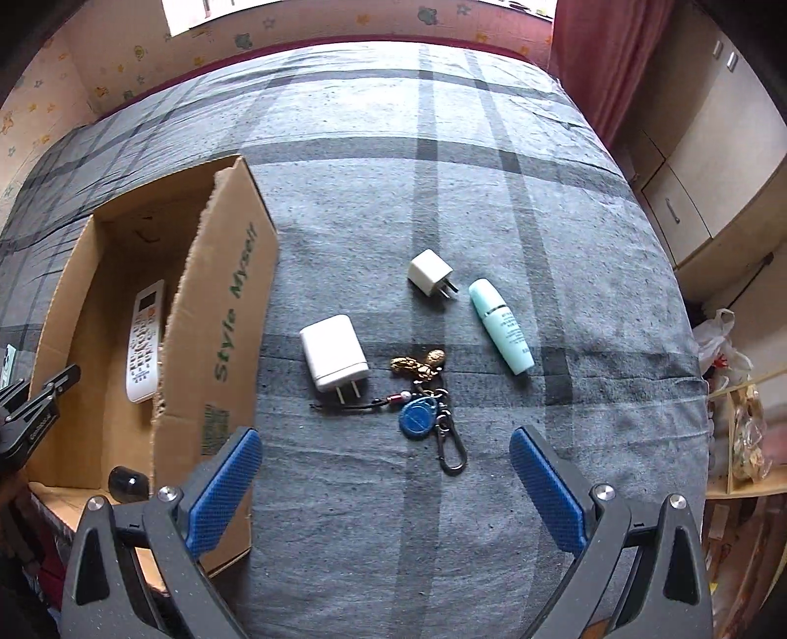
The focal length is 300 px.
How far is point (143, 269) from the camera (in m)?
0.28
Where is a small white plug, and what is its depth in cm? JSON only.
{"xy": [427, 271], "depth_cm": 25.3}
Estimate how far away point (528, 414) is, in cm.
22.6
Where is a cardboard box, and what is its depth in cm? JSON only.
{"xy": [200, 236], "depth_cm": 14.9}
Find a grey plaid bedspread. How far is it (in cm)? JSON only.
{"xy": [381, 152], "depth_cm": 33.8}
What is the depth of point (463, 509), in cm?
20.1
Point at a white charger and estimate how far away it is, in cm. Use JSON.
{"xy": [332, 347], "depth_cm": 22.8}
